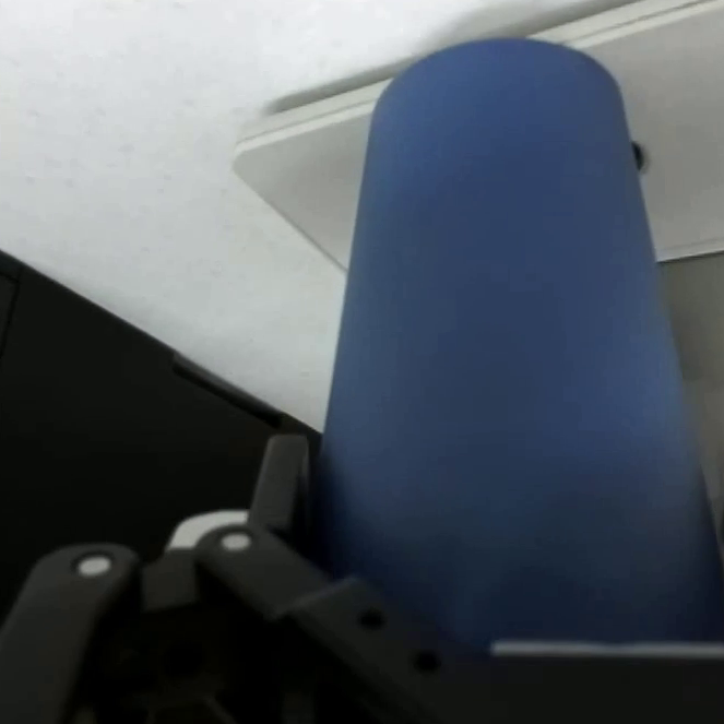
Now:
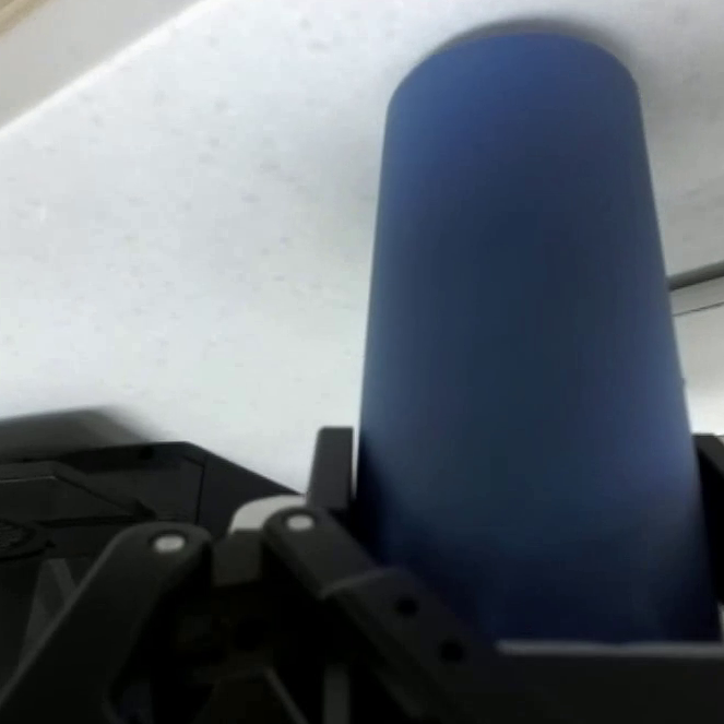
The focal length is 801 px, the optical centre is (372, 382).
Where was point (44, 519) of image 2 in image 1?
out of view
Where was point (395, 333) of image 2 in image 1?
moved
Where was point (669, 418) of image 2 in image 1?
moved
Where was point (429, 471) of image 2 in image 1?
moved
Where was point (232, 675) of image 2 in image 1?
on the gripper
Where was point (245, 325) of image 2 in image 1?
[31, 31]
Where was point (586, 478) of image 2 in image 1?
moved
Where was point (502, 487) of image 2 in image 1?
moved
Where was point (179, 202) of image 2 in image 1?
out of view
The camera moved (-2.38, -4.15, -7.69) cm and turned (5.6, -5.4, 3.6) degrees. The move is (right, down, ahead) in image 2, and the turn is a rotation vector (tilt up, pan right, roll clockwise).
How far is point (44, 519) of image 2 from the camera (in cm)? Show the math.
In image 1: out of view, so can't triangulate
Depth ≈ 38.2 cm
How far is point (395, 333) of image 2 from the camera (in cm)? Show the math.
In image 1: it moved, so can't triangulate
Depth ≈ 14.4 cm
